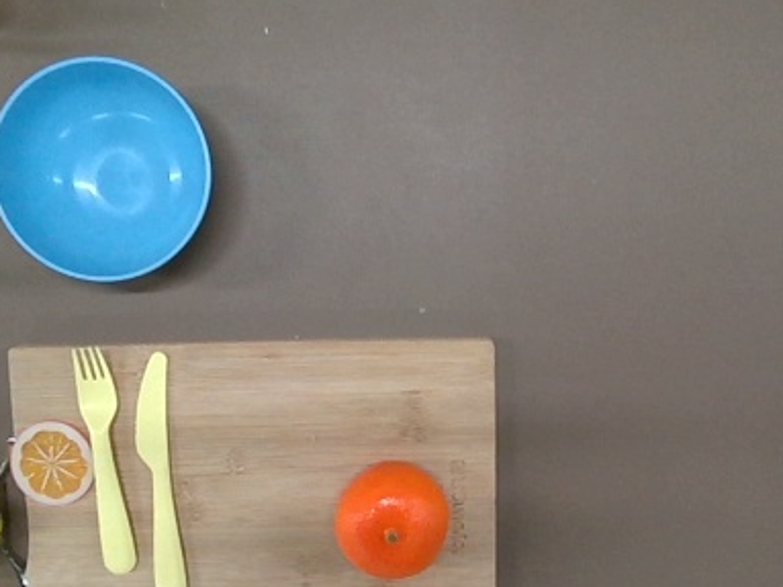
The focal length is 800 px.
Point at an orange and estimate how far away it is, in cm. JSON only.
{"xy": [395, 512], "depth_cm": 49.6}
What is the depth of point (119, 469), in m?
0.54
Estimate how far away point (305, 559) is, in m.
0.56
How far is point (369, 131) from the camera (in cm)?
53.4
